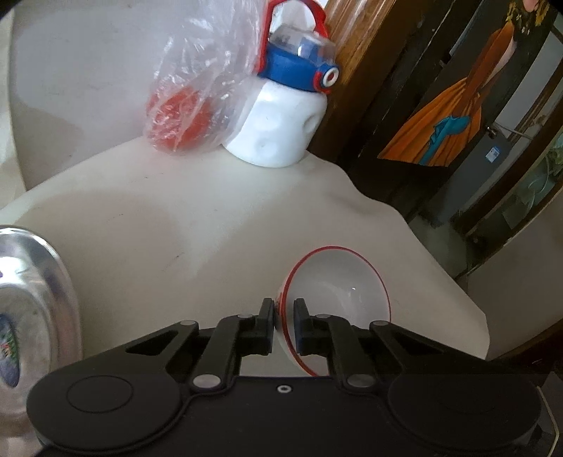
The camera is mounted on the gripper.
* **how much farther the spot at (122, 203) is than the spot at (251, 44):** 0.029 metres
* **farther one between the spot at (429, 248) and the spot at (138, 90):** The spot at (429, 248)
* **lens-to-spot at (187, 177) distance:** 0.241 metres
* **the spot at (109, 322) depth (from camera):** 0.141 metres
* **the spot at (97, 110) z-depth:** 0.187 metres
